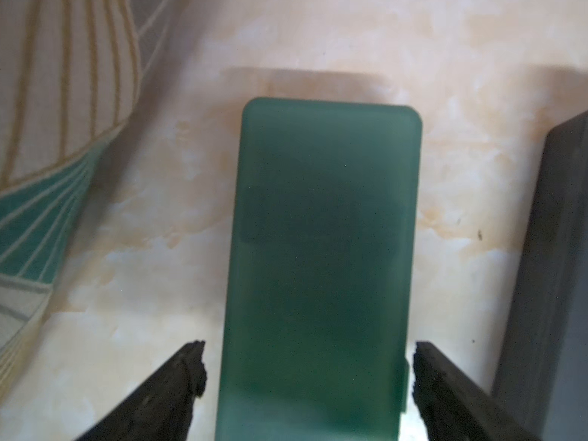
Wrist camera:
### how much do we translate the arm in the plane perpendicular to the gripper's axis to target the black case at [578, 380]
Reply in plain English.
0.095 m to the right and 0.000 m down to line up with the black case at [578, 380].

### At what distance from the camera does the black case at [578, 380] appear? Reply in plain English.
I'd estimate 0.088 m.

